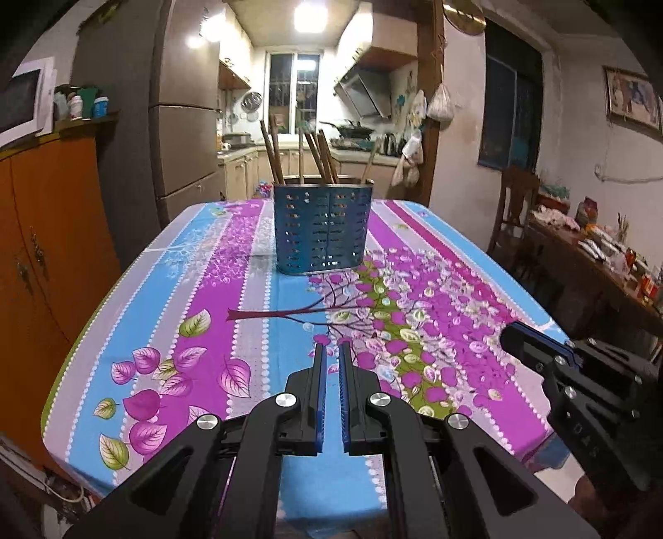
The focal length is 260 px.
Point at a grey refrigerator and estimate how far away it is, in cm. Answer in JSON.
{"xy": [162, 111], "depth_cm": 59.1}
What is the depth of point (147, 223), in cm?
78.8
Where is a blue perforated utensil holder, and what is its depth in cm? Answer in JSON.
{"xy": [321, 223], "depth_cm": 36.2}
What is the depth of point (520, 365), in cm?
25.2
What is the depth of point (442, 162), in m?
1.426
